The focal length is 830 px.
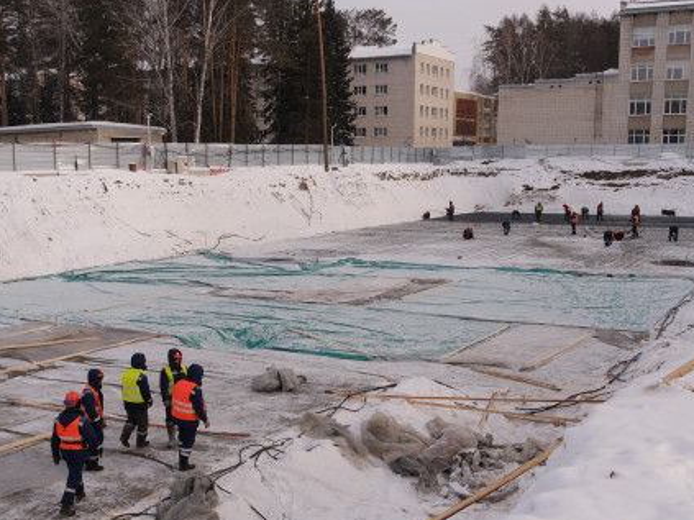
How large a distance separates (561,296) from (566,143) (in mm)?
55820

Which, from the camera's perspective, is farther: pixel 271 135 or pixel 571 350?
pixel 271 135

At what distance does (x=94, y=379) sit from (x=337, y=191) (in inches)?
1352

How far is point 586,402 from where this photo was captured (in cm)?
1101

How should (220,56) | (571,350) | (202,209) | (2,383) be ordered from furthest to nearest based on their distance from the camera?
(220,56) > (202,209) > (571,350) > (2,383)

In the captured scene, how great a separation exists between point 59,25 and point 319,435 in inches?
2204

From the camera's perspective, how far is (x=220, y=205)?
35.8m

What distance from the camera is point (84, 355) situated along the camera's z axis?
15109 millimetres

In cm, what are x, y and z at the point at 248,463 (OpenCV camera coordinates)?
(-109, 226, 903)

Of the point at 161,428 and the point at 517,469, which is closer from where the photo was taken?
the point at 517,469

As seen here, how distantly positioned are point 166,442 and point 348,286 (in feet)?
41.8

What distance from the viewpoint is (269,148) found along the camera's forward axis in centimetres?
4515

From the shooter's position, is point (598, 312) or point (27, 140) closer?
point (598, 312)

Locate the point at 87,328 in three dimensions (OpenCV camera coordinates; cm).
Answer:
(-548, 146, 1727)

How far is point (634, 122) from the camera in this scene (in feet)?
230

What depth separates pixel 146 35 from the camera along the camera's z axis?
48.4 m

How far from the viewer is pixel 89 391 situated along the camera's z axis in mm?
9256

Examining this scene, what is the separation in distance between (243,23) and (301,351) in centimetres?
4280

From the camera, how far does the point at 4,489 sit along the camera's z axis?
8.81 meters

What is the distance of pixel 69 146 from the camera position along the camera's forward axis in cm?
3336

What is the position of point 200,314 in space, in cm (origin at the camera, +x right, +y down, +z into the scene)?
(-338, 126, 1900)

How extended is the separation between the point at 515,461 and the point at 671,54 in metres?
65.8

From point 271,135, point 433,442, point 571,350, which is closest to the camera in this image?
point 433,442
